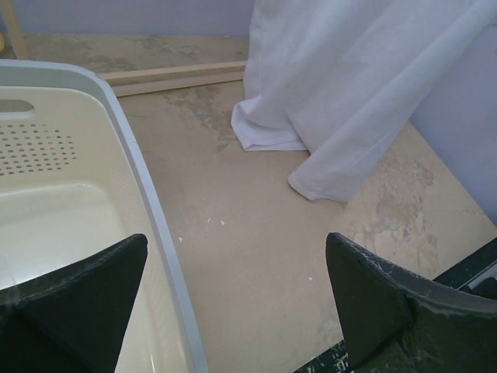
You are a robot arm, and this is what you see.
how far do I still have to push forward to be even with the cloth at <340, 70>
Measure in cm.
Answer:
Around 33.6 centimeters forward.
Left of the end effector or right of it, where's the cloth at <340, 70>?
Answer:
Right.
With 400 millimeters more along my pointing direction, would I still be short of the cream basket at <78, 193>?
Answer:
No.
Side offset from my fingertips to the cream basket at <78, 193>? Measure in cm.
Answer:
For the cream basket at <78, 193>: 23.6 centimeters left.
